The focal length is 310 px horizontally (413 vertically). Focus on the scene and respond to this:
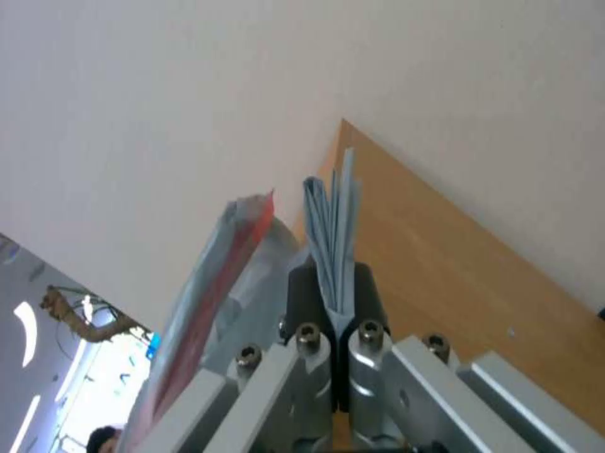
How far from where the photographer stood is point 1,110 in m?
0.416

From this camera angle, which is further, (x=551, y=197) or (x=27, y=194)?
(x=27, y=194)

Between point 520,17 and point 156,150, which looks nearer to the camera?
point 520,17

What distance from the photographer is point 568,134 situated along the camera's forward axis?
13.01 inches

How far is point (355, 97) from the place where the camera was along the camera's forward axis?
346 millimetres

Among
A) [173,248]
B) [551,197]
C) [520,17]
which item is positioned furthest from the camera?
[173,248]

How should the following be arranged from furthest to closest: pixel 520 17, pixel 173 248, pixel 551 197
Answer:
pixel 173 248 → pixel 551 197 → pixel 520 17

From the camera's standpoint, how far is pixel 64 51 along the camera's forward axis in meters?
0.375

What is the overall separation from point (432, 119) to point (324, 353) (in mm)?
310

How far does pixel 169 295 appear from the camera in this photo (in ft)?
1.635

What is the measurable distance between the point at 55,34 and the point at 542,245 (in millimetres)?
633

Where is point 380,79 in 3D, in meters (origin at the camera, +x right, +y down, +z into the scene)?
(0.084, -0.123, 0.336)

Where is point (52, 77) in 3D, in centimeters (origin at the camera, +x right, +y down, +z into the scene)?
(-32.3, -14.7, 38.9)

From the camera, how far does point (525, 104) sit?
1.067 feet

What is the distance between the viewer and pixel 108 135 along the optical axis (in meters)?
0.408

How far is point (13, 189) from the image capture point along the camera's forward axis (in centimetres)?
46.3

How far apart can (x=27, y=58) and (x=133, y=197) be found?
0.575ft

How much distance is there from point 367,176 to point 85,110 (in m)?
0.371

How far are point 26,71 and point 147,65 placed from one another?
17.3 cm

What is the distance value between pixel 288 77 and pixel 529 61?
0.252 m

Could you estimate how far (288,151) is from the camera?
37.9cm

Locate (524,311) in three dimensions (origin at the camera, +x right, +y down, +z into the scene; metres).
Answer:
(0.227, 0.064, 0.313)

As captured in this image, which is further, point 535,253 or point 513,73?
point 535,253
